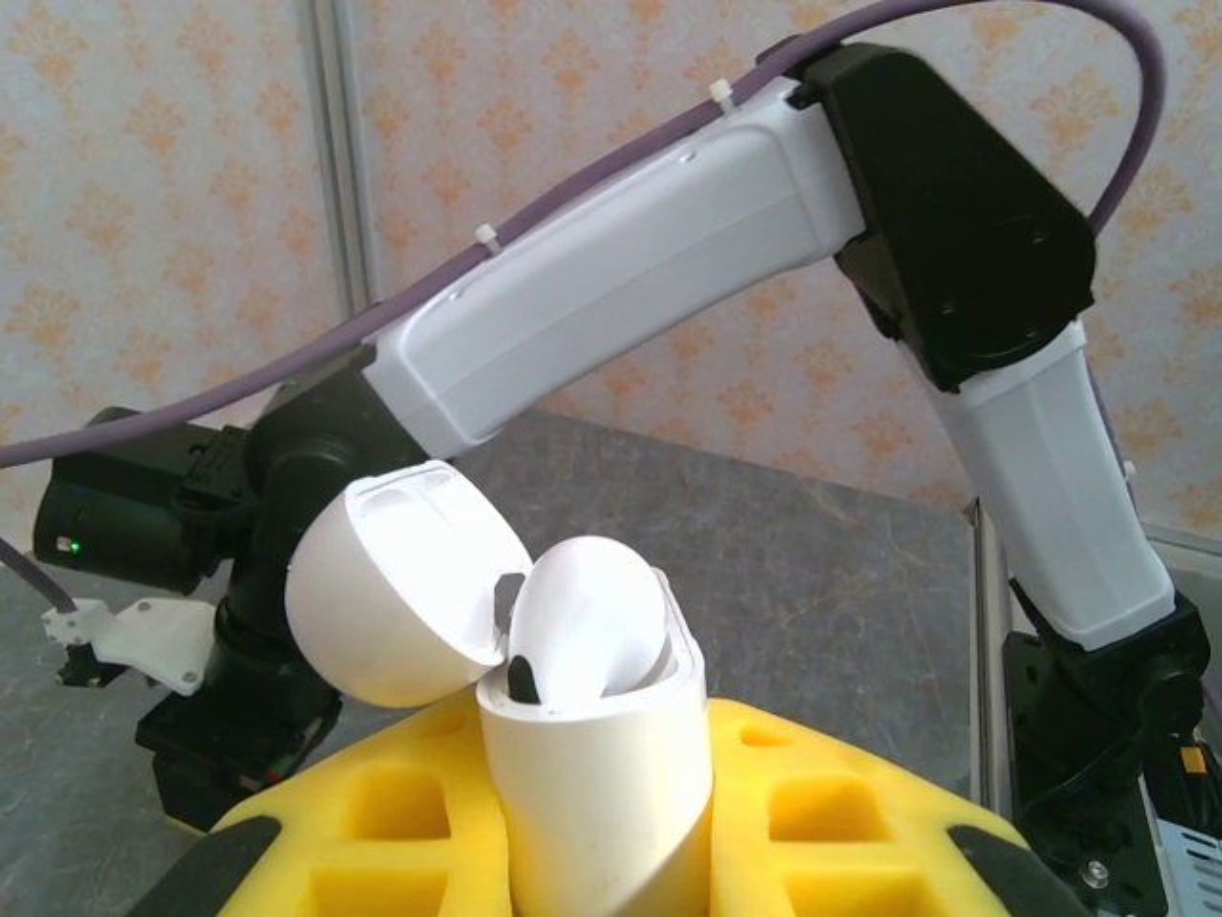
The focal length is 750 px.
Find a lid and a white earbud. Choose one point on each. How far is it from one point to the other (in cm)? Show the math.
Lid: pixel (396, 568), depth ≈ 6.1 cm
White earbud: pixel (587, 629), depth ≈ 6.6 cm
Difference across the image ≈ 1.7 cm
Depth difference = 6.6 − 6.1 = 0.5 cm
Straight-line distance = √(difference across the image² + depth difference²) = √(1.7² + 0.5²) = 1.8 cm
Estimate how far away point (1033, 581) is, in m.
0.363
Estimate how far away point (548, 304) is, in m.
0.263
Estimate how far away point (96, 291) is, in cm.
62.6
